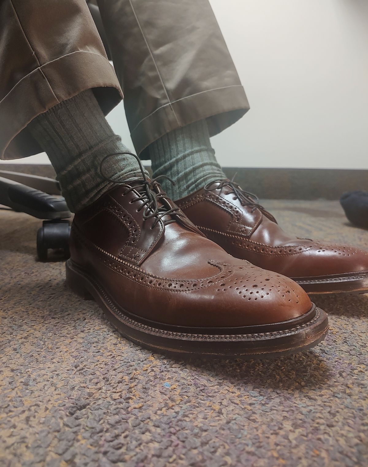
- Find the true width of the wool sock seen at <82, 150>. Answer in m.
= 0.079
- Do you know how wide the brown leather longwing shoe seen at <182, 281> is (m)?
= 0.120
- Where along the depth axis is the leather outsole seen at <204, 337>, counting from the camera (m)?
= 0.371
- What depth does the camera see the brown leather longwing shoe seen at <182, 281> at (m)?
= 0.397
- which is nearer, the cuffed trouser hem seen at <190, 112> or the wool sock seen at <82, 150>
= wool sock
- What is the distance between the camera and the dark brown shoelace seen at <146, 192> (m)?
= 0.472
